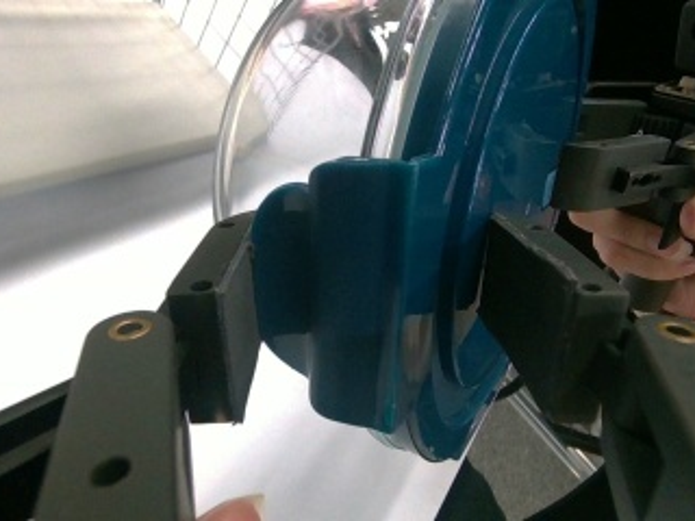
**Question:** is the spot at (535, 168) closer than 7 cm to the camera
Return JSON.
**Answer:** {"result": false}

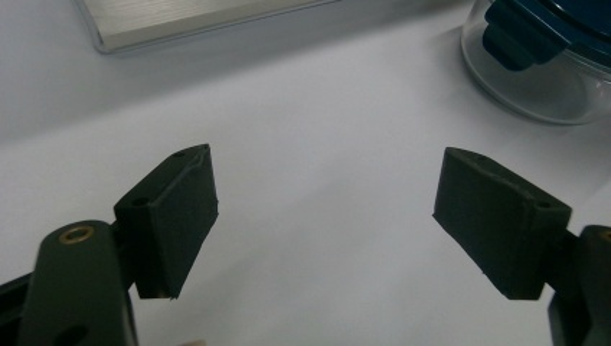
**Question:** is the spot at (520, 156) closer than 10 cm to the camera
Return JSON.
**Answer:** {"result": false}

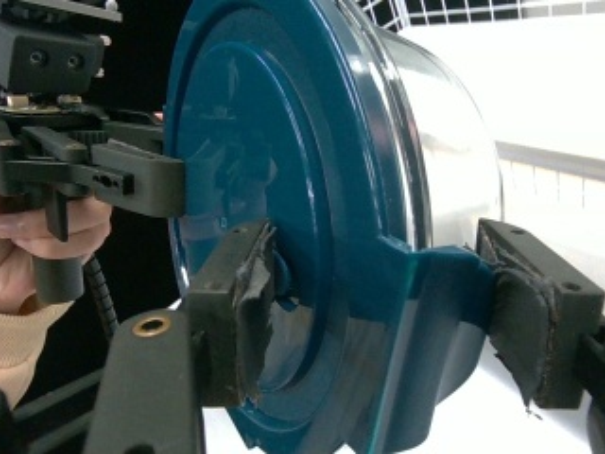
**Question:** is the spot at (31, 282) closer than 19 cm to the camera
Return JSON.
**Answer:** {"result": false}

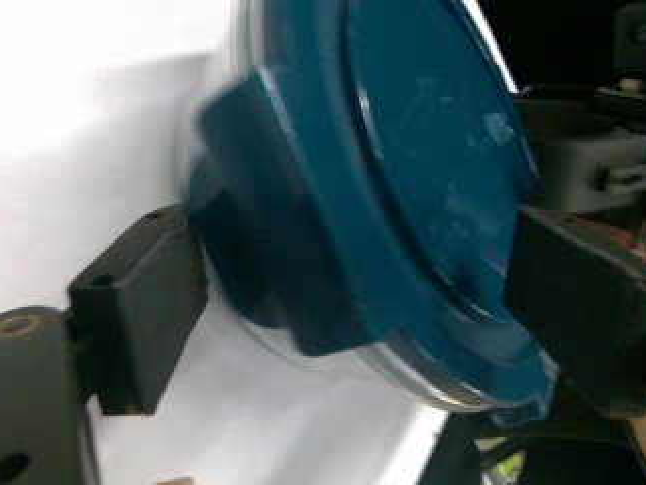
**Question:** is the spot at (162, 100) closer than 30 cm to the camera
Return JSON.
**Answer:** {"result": true}

